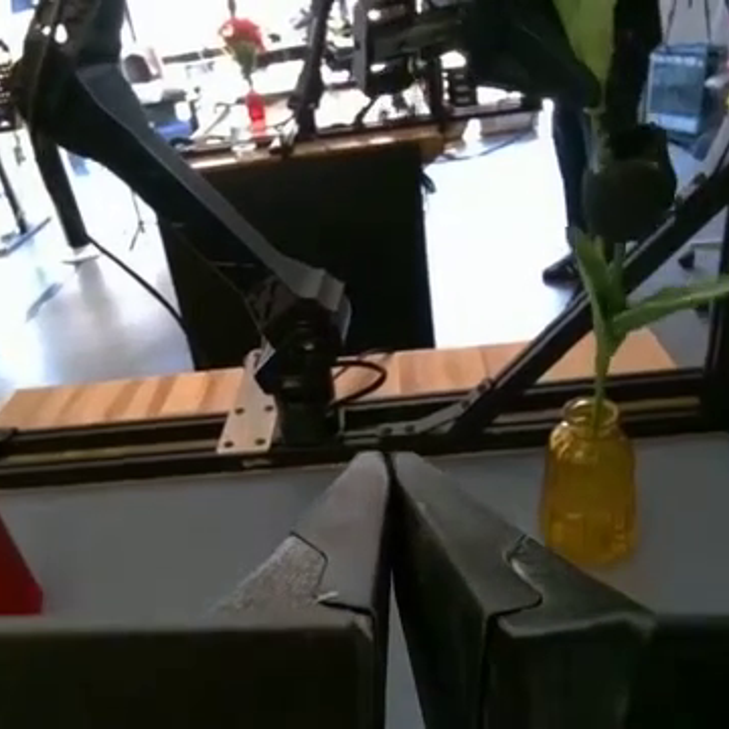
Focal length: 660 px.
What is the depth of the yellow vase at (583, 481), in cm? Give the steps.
Physical size ≈ 5.8 cm
Edges: (543, 481), (634, 481)
Apparent size = 634 - 543 = 91 px
Distance from the camera = focal length · physical size / apparent size = 660 · 5.8 / 91 = 42.1 cm
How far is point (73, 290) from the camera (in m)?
3.555
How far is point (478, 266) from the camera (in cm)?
291.2
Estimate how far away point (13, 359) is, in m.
2.908
